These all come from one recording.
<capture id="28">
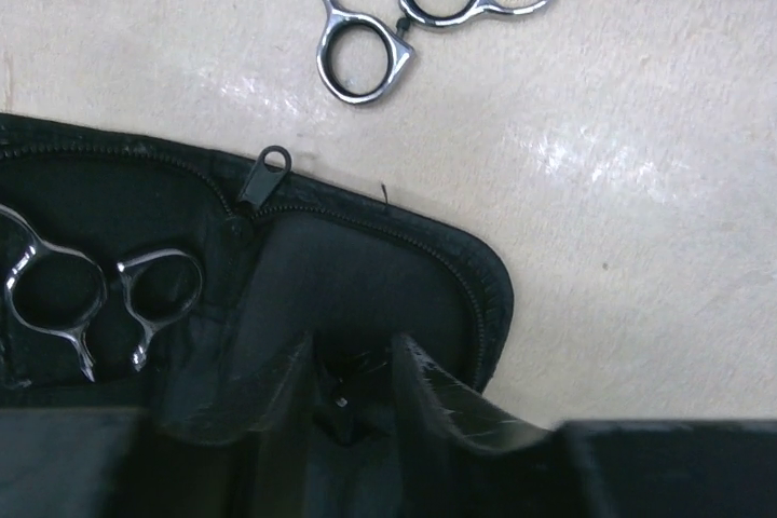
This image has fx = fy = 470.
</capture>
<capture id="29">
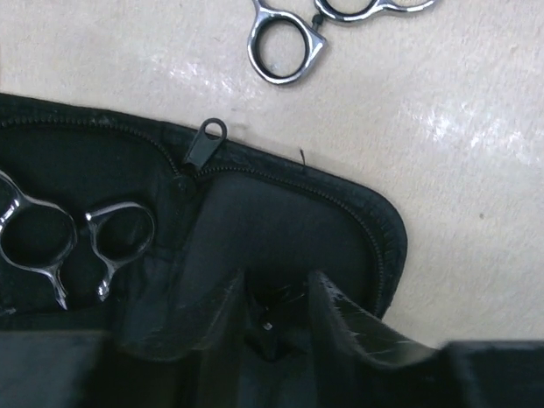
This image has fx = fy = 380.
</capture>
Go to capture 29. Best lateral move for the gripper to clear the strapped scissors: right.
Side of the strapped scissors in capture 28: left.
